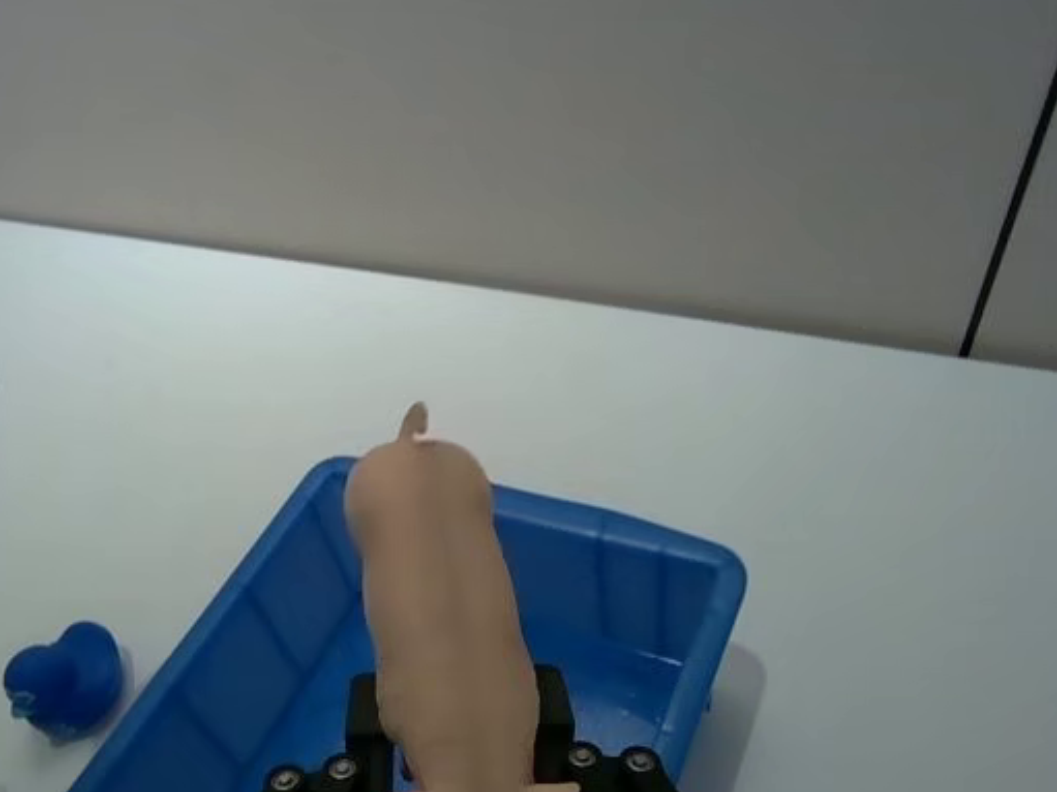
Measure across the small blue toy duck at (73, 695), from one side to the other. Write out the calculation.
True size: about 4.5 cm
Edges: (48, 644), (92, 732)
Size in pixels = sqrt((92 - 48)^2 + (732 - 644)^2) = 98 px
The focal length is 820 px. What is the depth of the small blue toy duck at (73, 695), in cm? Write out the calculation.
Distance from the camera = focal length * true size / size in pixels = 820 * 4.5 / 98 = 37.7 cm
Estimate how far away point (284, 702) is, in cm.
34.7
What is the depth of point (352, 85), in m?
0.50
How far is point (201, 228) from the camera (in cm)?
65.7
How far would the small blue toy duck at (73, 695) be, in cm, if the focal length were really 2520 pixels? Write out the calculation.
Distance from the camera = focal length * true size / size in pixels = 2520 * 4.5 / 98 = 115.7 cm
